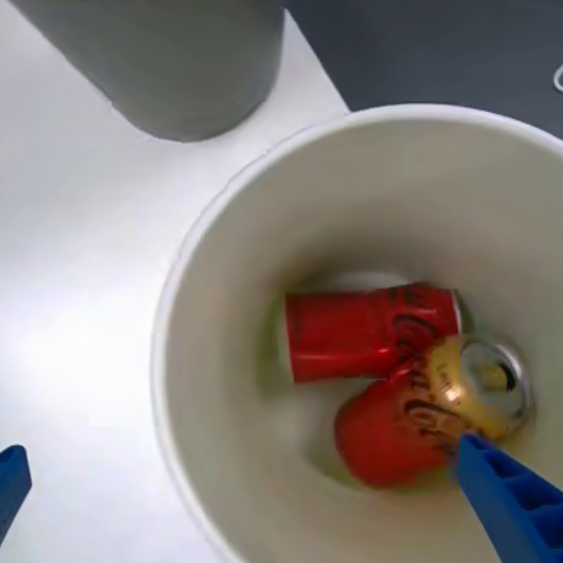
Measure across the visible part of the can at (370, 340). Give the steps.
Physical size ≈ 5.6 cm
Opposite edges: (366, 292), (373, 376)
Apparent size = sqrt((373 - 366)^2 + (376 - 292)^2) = 84 px
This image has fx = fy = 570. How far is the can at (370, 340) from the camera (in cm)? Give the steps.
Depth = focal length * physical size / apparent size = 570 * 5.6 / 84 = 38.0 cm
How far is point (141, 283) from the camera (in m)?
0.497
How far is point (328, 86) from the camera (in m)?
0.510
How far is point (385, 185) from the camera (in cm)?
30.7
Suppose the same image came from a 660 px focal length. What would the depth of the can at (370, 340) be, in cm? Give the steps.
Depth = focal length * physical size / apparent size = 660 * 5.6 / 84 = 44.0 cm
